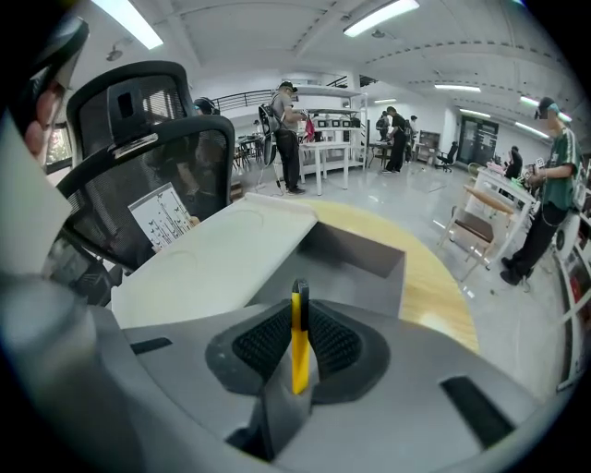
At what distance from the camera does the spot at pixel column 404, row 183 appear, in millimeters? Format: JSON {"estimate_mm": 2343}
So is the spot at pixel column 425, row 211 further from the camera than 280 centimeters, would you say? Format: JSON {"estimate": false}
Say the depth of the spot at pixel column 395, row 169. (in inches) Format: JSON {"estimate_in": 111.7}
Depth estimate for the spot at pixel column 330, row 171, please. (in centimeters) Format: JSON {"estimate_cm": 325.3}
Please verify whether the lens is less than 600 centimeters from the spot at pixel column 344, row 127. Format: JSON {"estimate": true}
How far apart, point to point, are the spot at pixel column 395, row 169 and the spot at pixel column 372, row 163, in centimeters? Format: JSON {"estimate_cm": 106.0}
